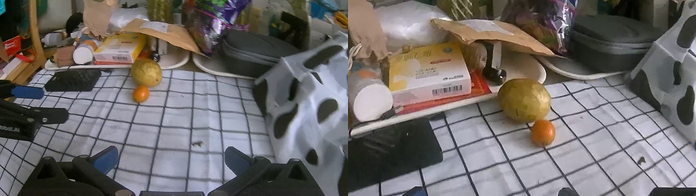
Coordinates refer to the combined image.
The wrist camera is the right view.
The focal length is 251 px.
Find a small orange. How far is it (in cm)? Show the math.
Location: (542, 133)
Edges: (543, 119), (543, 147)
Apparent span = 147 − 119 = 28 px
Actual span ≈ 3.2 cm
Distance = focal length × actual span / apparent span = 251 × 3.2 / 28 = 28.7 cm
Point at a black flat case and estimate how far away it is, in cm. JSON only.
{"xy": [377, 156], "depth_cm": 25.5}
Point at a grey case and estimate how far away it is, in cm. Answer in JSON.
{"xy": [612, 46], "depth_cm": 34.9}
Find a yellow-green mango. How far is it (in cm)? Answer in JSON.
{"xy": [523, 104], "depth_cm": 28.2}
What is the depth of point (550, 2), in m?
0.363
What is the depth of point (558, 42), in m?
0.383
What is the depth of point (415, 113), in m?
0.295
